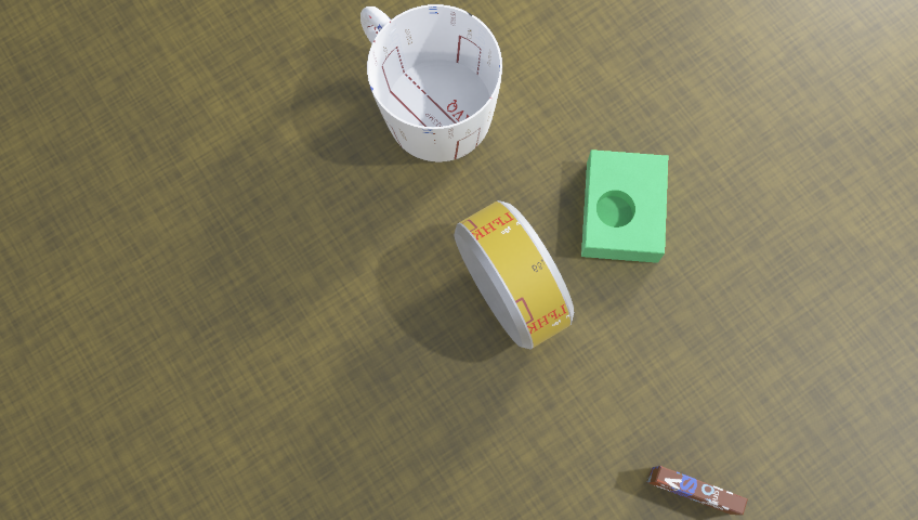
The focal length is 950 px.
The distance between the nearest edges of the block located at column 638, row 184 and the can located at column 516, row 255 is 3cm.
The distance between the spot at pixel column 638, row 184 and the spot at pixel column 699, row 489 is 19cm.
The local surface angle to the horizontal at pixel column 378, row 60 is 87 degrees.
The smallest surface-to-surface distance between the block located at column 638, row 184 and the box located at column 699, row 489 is 13cm.
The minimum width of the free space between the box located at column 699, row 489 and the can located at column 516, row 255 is 9cm.
